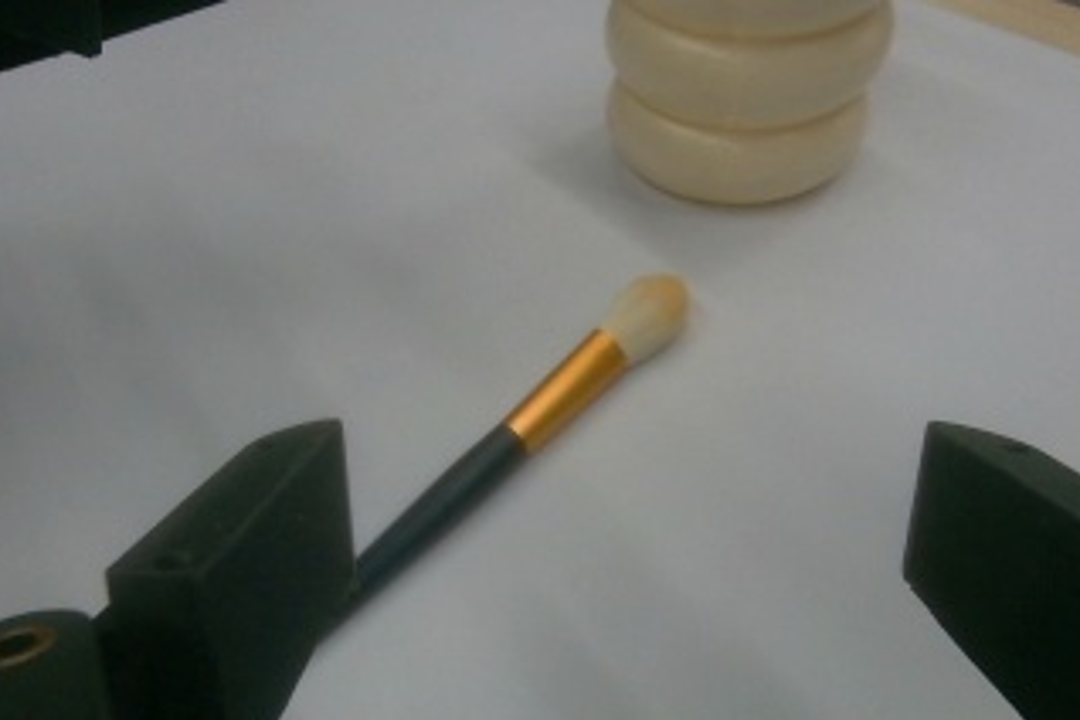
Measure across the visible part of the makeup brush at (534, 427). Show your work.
Actual span ≈ 13.9 cm
Opposite edges: (355, 607), (682, 280)
Span in pixels = √((682 − 355)² + (607 − 280)²) = 462 px
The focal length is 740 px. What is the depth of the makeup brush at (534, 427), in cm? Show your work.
Distance = focal length × actual span ÷ span in pixels = 740 × 13.9 ÷ 462 = 22.3 cm
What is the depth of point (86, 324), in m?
0.27
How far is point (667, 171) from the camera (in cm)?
28.2
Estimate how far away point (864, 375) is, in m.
0.23
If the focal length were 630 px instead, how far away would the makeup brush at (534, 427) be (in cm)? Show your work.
Distance = focal length × actual span ÷ span in pixels = 630 × 13.9 ÷ 462 = 19.0 cm
